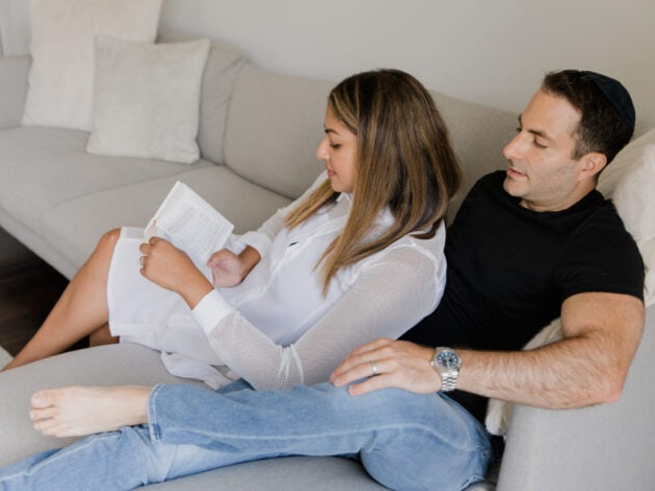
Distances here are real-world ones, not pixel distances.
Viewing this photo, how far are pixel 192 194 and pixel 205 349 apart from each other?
352 mm

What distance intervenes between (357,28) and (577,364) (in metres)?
1.65

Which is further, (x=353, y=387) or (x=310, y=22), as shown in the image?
(x=310, y=22)

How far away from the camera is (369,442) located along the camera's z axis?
1348mm

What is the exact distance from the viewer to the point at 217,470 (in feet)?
4.57

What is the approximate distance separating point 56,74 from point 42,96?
0.36 feet

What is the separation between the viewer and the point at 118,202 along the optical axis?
2505mm

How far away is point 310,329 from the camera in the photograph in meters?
1.52

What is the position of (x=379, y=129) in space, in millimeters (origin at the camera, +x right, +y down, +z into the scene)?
(102, -227, 1543)

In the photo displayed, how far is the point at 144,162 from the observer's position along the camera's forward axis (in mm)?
2851

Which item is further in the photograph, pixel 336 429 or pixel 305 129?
pixel 305 129

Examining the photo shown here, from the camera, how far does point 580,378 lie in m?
1.28

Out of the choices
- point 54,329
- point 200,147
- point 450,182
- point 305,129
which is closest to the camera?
point 450,182

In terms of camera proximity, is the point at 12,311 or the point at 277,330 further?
the point at 12,311

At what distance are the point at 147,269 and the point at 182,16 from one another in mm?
2079

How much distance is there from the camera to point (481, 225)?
5.46 ft

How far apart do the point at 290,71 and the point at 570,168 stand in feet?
5.40

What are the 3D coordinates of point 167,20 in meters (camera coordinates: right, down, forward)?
(-0.70, -0.99, 3.50)

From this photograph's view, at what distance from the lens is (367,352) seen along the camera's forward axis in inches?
52.4

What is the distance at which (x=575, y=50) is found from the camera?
204cm

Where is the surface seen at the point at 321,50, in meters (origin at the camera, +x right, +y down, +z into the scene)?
(-0.02, -0.69, 2.80)

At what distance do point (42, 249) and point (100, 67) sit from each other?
74cm

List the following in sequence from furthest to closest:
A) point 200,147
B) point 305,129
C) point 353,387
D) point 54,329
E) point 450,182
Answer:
point 200,147, point 305,129, point 54,329, point 450,182, point 353,387
